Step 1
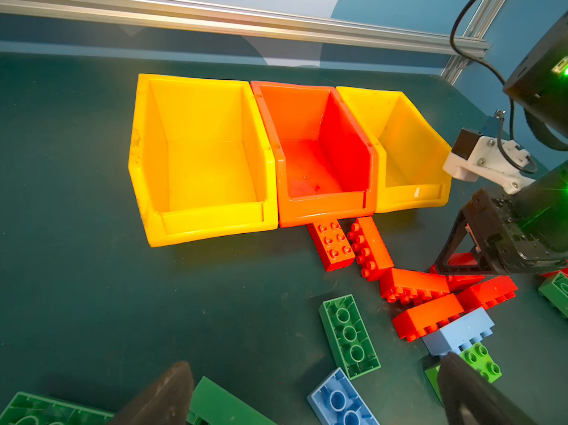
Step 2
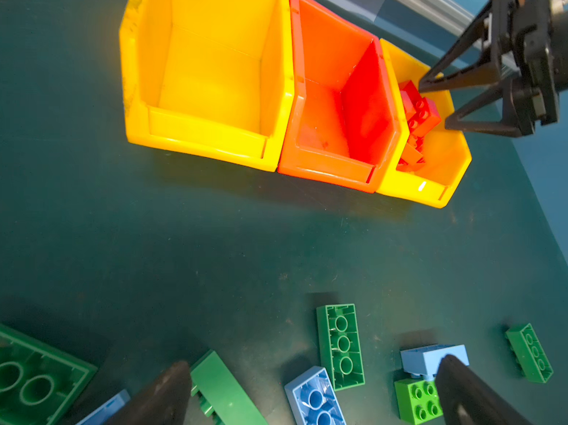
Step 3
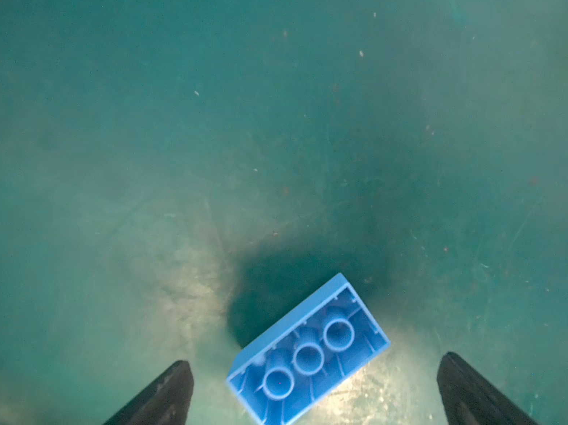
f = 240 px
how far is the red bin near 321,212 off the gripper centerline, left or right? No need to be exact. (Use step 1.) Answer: right: 16 mm
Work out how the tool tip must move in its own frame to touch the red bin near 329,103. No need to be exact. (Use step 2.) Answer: right: 32 mm, up: 82 mm and forward: 313 mm
